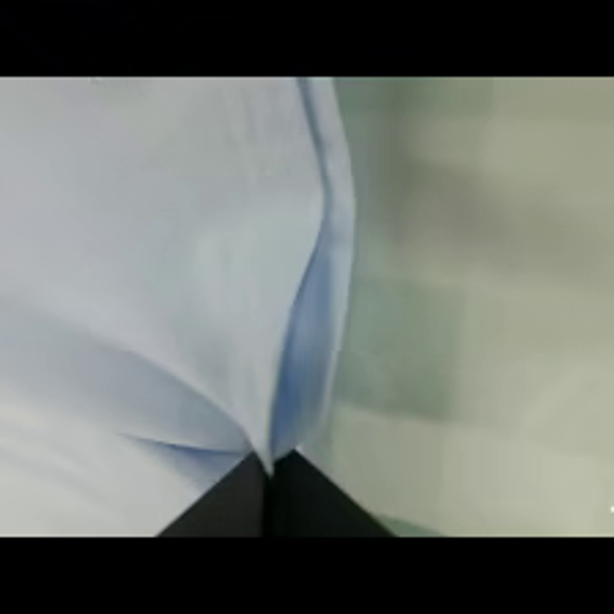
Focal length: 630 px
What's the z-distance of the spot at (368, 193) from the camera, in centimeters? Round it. I'd say 17 cm.
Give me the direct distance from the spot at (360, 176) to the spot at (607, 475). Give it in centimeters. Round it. Estimated: 11 cm.
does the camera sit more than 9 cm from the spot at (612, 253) yes
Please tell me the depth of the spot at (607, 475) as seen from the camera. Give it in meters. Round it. The depth is 0.18 m.
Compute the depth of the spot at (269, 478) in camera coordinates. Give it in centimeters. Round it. It's roughly 17 cm from the lens.
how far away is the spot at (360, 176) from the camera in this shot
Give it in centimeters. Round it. Roughly 17 cm.
